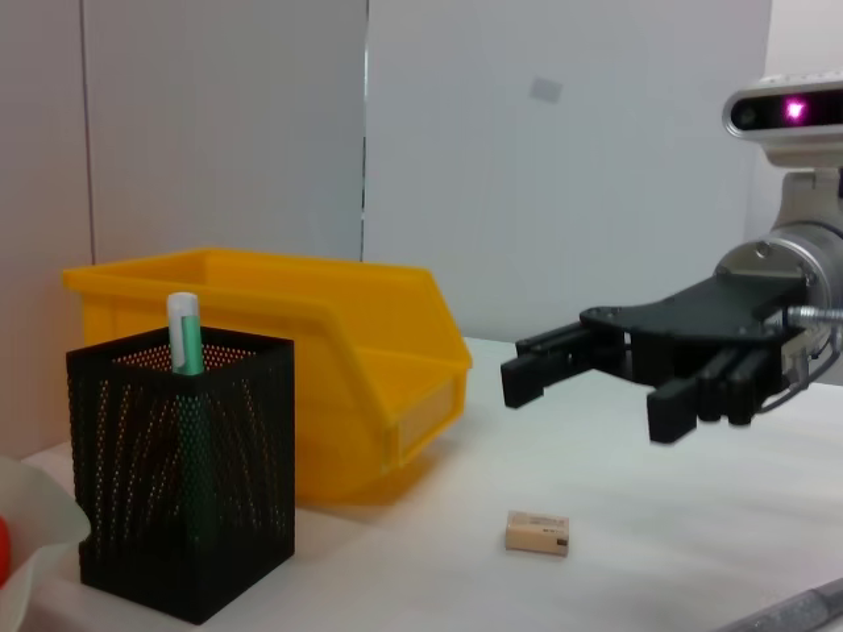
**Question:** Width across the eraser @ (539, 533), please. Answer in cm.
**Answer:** 2.0 centimetres

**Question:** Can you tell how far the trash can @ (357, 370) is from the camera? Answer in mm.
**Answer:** 422 millimetres

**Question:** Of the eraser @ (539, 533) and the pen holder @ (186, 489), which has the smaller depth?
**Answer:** the pen holder

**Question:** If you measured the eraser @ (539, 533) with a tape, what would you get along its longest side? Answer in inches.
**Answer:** 1.2 inches

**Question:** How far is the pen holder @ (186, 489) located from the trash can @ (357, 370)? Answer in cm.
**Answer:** 11.8 centimetres

